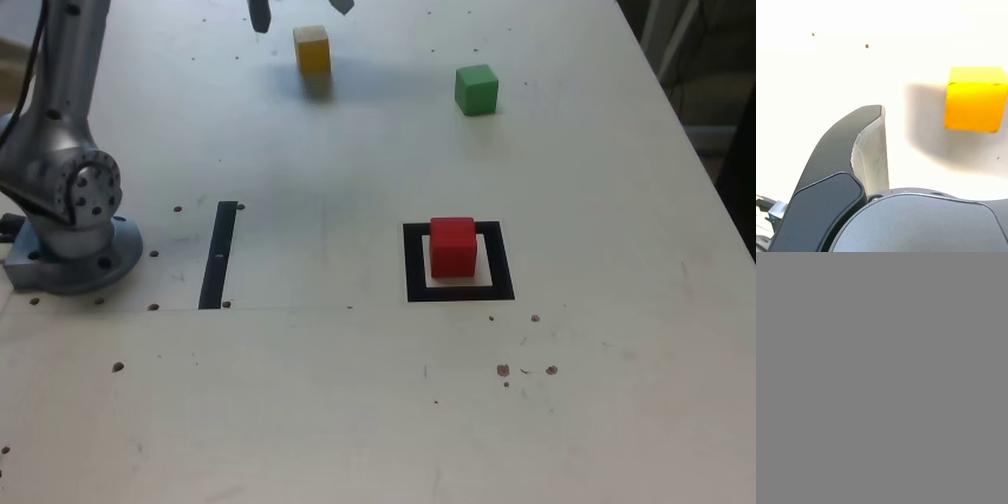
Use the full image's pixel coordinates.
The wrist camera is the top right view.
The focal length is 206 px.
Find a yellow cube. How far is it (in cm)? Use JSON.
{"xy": [976, 98], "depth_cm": 14.7}
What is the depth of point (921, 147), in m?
0.23
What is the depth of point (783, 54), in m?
0.23
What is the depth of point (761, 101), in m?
0.28
